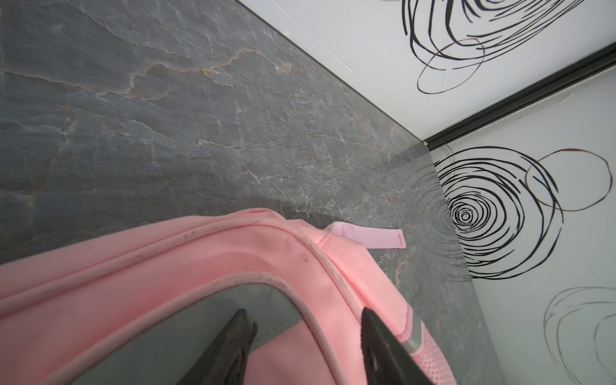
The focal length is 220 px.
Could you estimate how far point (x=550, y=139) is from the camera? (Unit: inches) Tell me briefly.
The depth of point (x=550, y=139) is 18.8 inches.
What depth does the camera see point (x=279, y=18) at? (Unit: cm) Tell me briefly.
Measured from the camera, point (x=279, y=18) is 30.6 centimetres away.
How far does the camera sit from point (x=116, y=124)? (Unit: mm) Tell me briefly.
Seen from the camera, point (x=116, y=124) lies at a depth of 130 millimetres.
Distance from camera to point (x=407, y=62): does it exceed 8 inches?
Yep.
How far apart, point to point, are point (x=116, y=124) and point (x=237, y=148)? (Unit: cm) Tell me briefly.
As the crow flies, point (x=116, y=124) to point (x=237, y=148) is 7.7 centimetres.
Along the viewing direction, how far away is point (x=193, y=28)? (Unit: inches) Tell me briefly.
In this image, the depth of point (x=193, y=28) is roughly 7.5 inches.
